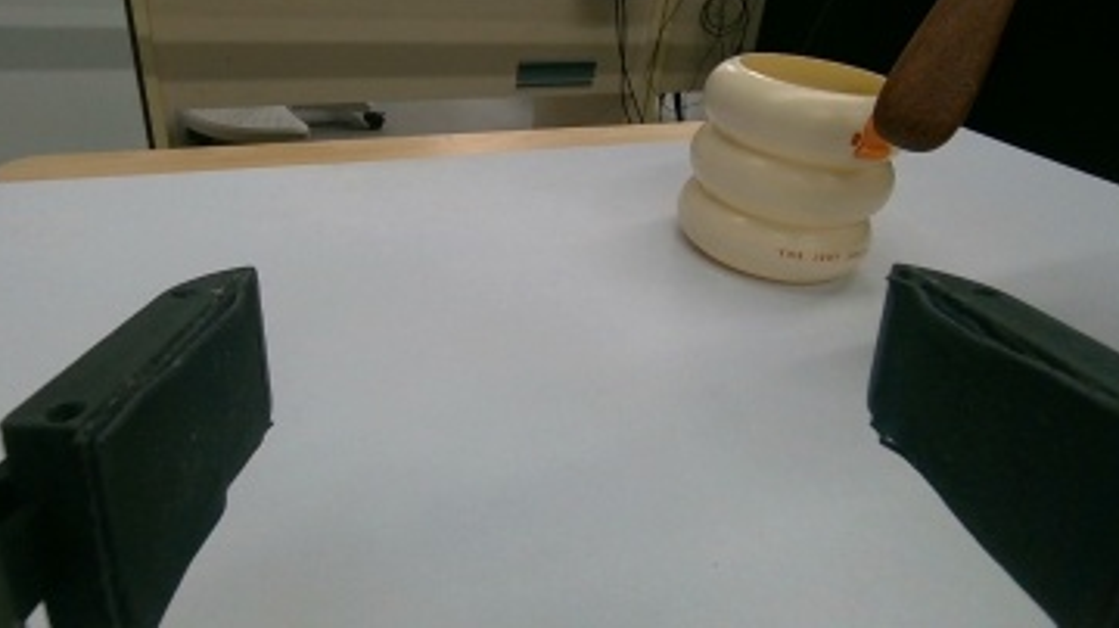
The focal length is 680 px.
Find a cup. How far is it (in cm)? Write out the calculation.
Location: (781, 169)
Edges: (690, 147), (891, 190)
Size in the image = √((891 − 690)² + (190 − 147)²) = 206 px
Physical size ≈ 9.8 cm
Distance = focal length × physical size ÷ size in the image = 680 × 9.8 ÷ 206 = 32.3 cm
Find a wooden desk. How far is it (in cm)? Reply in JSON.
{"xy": [427, 23], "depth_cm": 145.6}
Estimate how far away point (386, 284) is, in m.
0.31
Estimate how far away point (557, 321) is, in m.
0.30
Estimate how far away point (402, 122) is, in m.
2.04
